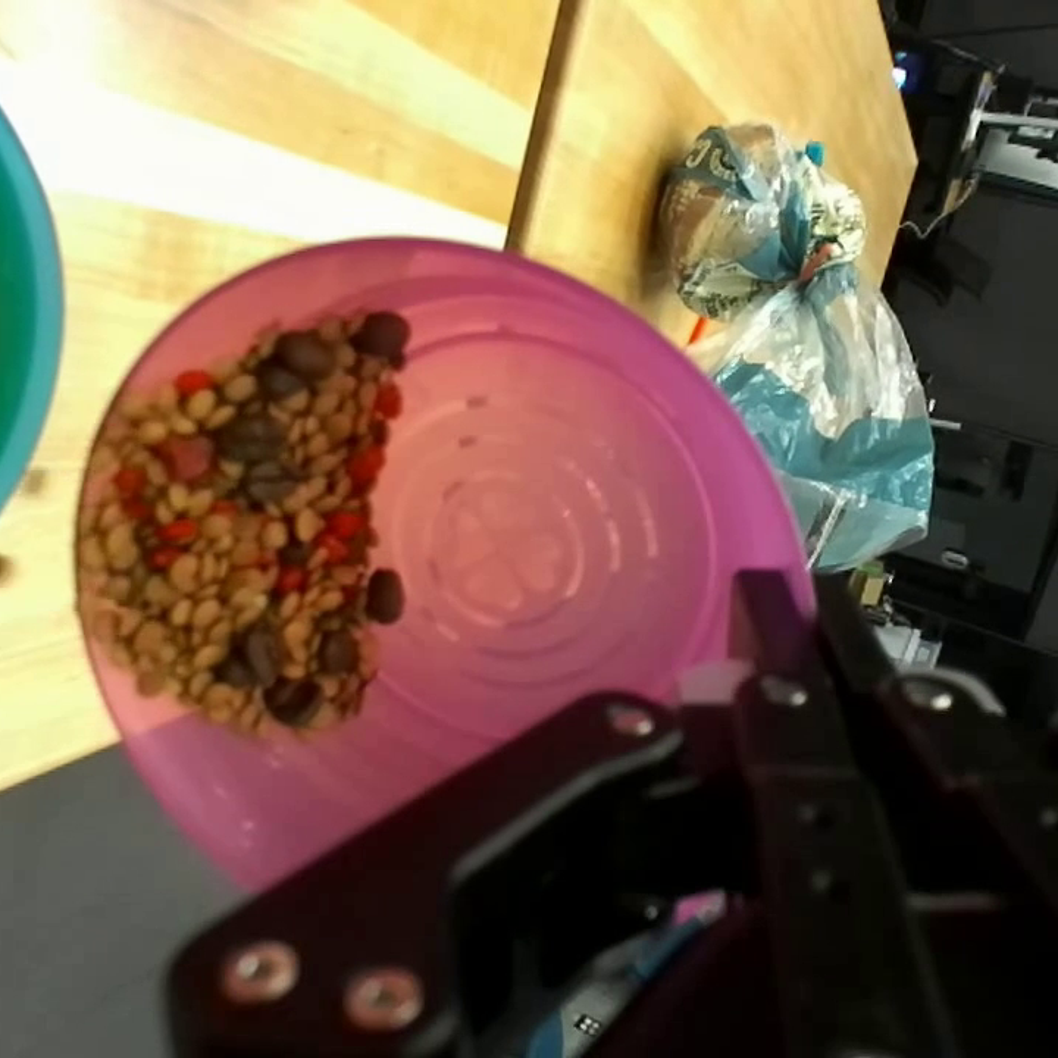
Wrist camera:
Q: To get the grain mix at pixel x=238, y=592 centred in the shot as soon as possible, should the camera turn right or left?
Options: right | left
A: left
Q: If an object at the centre and the grain mix were listed from left to right, would the grain mix be listed after or before the centre object?
Options: after | before
A: before
